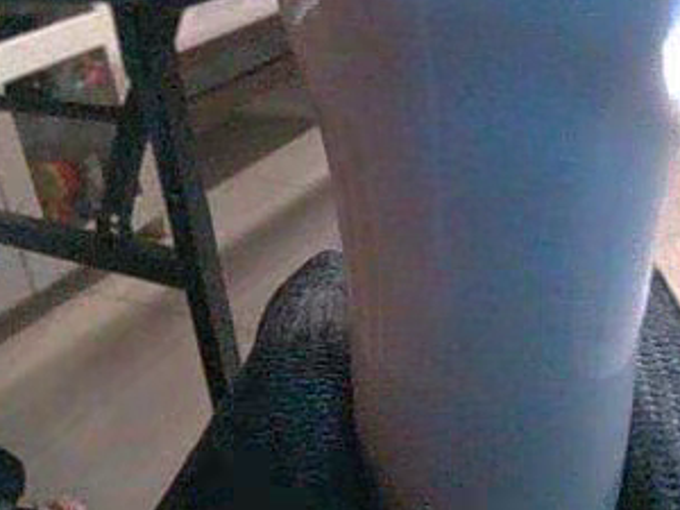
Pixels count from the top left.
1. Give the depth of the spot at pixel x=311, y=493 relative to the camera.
The estimated depth of the spot at pixel x=311, y=493 from the camera is 64 mm.
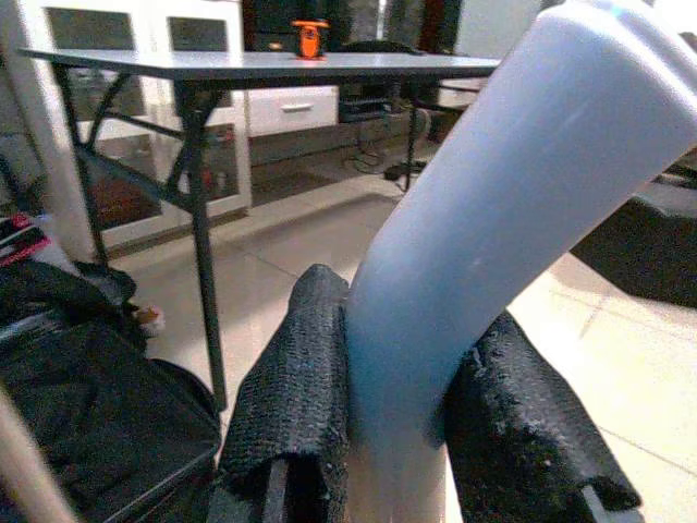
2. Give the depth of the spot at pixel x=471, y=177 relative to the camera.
The estimated depth of the spot at pixel x=471, y=177 from the camera is 60 mm.
